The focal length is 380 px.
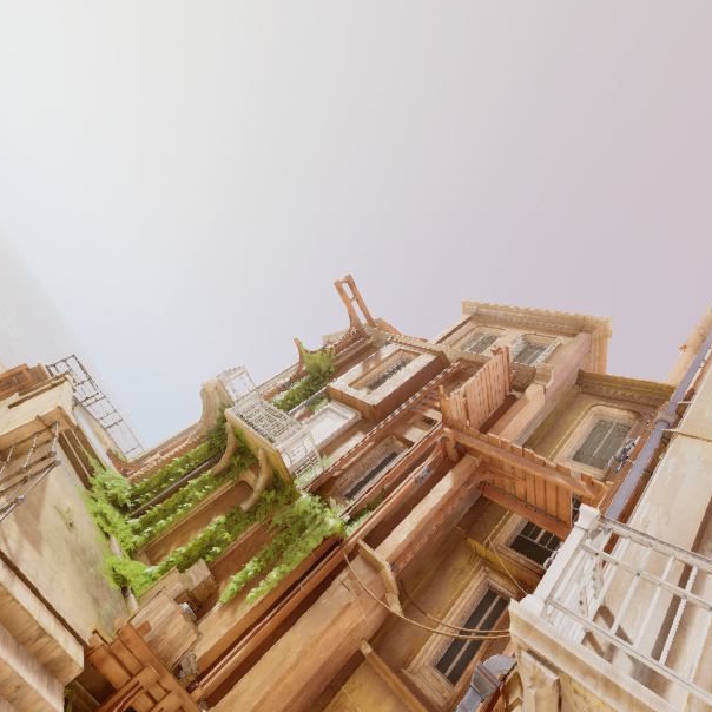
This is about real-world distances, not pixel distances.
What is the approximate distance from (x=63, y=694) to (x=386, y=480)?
758 centimetres

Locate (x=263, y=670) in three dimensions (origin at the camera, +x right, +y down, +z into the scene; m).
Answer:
(-1.79, 6.08, 7.26)

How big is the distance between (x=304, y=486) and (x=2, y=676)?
24.3 ft

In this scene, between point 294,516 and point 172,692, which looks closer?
point 172,692

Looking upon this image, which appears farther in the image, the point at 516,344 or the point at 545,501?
the point at 516,344

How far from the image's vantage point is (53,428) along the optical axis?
7070 mm

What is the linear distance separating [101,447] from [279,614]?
1154cm

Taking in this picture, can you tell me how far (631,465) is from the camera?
5.58 m

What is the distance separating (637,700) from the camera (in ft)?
7.12

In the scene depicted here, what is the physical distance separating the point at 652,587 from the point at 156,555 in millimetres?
11595

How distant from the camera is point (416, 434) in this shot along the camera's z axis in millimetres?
12465

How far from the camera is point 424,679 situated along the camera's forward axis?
330 inches

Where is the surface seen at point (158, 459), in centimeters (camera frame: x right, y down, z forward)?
(-848, 446, 1602)

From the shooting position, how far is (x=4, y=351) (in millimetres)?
60840

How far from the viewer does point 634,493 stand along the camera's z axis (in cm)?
519

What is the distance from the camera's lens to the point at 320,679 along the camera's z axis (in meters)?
8.01

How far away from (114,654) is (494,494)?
9.30 metres

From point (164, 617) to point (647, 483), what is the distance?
7975 mm

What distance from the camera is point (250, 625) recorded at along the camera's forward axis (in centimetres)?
838

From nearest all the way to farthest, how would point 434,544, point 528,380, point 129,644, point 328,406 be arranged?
1. point 129,644
2. point 434,544
3. point 528,380
4. point 328,406

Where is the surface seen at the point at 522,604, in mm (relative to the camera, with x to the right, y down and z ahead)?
(1211, 1809, 2778)

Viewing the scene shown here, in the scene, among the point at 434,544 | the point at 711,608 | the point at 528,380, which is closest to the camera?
the point at 711,608

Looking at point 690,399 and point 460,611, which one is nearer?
point 690,399
